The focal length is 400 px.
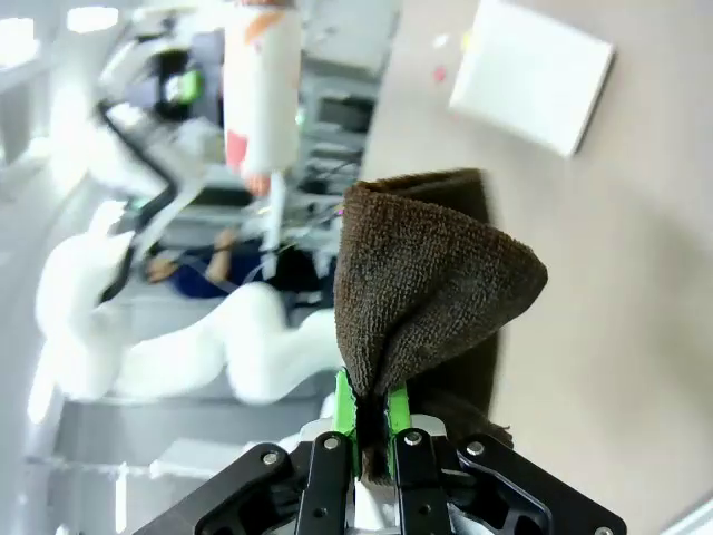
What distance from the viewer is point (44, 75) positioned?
210.0cm

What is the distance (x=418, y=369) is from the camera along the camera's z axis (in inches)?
5.18

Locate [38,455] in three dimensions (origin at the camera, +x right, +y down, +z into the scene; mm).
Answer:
(-2408, 1358, 2173)

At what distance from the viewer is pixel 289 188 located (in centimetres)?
219.7

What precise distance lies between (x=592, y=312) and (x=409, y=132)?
41.5cm

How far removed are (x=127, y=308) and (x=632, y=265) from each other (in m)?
4.161

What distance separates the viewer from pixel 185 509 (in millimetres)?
81

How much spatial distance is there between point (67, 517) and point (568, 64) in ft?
12.258

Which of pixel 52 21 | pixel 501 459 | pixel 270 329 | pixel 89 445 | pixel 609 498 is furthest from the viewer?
pixel 89 445

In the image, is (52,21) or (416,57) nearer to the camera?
(416,57)

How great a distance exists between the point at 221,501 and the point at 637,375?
297mm

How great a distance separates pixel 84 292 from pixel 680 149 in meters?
0.721

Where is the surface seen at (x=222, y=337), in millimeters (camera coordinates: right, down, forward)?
(-242, 110, 702)

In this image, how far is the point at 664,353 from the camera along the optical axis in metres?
0.229

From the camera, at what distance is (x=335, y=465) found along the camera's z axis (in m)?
0.096

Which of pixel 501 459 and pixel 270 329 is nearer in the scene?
pixel 501 459

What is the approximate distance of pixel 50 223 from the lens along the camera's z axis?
2658 mm

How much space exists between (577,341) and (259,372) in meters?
0.502

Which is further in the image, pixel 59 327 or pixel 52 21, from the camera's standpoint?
pixel 52 21

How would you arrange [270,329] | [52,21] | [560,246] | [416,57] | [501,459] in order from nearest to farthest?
[501,459]
[560,246]
[416,57]
[270,329]
[52,21]

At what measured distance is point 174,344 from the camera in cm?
65.6

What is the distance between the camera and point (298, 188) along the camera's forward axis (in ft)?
7.236

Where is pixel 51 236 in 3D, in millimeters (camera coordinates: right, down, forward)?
(-2528, -324, 2699)
